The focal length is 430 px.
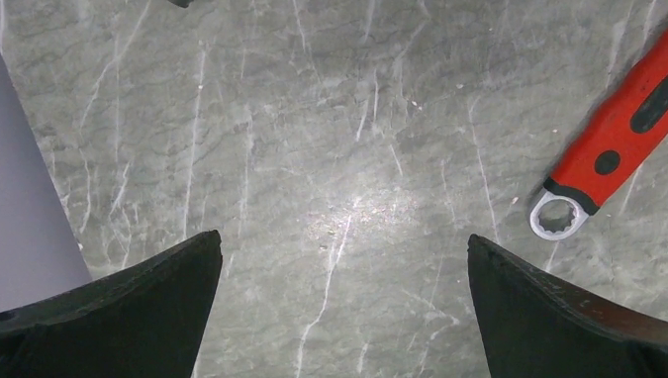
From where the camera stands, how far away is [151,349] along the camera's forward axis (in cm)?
10.4

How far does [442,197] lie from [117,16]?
0.22 m

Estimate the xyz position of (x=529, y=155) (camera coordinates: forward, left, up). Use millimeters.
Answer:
(239, -113, 19)

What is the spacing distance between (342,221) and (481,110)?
10.8 centimetres

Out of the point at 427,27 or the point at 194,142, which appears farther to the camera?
the point at 194,142

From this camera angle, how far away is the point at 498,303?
112 mm

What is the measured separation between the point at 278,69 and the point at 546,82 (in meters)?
0.15

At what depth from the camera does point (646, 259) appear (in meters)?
0.25

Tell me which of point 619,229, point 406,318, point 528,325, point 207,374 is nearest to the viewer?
point 528,325

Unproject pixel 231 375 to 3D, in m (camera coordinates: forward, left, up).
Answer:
(0.334, 0.079, -0.145)

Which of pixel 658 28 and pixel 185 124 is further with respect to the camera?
pixel 185 124

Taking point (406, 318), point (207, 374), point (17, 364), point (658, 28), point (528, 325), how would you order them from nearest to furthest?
point (17, 364) → point (528, 325) → point (658, 28) → point (406, 318) → point (207, 374)

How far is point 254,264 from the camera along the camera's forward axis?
0.30 metres

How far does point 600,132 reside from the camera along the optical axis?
21.5 cm

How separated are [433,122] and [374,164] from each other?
1.70 inches

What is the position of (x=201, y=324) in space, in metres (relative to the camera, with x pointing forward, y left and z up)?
(0.137, 0.042, -0.043)

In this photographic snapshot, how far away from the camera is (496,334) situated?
0.11 m

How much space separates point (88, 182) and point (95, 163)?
0.02 metres

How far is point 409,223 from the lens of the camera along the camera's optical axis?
0.874 ft

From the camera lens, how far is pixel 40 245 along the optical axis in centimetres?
30.8

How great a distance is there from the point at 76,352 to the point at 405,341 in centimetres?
25.2

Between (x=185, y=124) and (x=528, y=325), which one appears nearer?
(x=528, y=325)

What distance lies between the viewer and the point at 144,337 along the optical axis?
101 mm
